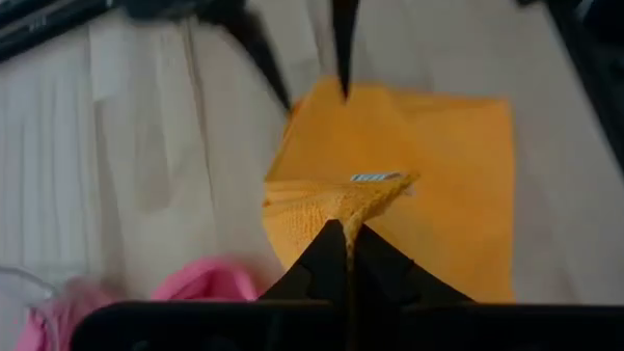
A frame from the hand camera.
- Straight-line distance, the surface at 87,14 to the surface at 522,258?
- around 0.545 meters
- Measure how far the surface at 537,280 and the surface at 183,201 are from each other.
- around 0.320 meters
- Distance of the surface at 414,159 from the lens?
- around 0.283 meters
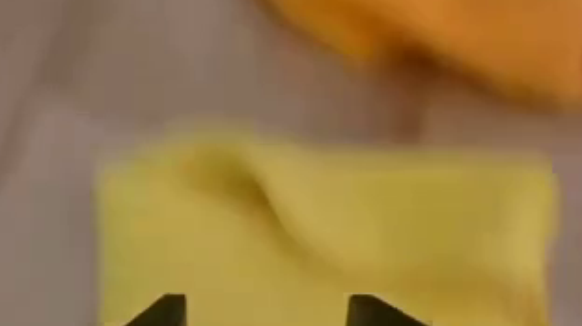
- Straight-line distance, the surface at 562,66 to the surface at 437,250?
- around 0.082 meters
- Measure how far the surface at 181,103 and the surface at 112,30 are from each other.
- around 0.036 meters
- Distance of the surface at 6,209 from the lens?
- around 0.182 meters
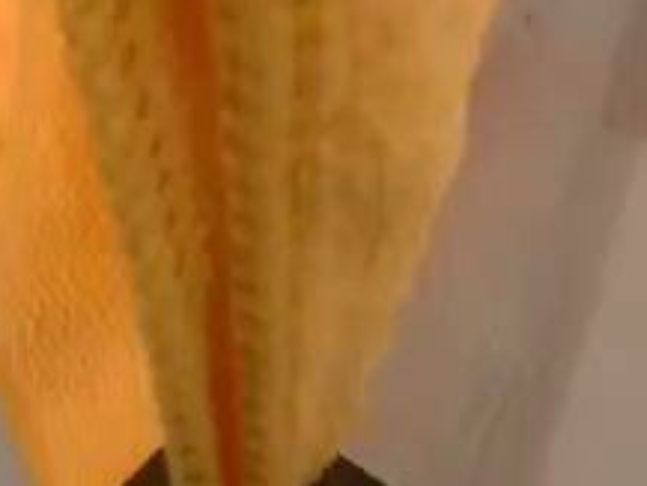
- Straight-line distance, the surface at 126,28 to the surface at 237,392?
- around 0.031 meters
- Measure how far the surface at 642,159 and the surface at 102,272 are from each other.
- around 0.085 meters
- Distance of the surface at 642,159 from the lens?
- around 0.160 meters
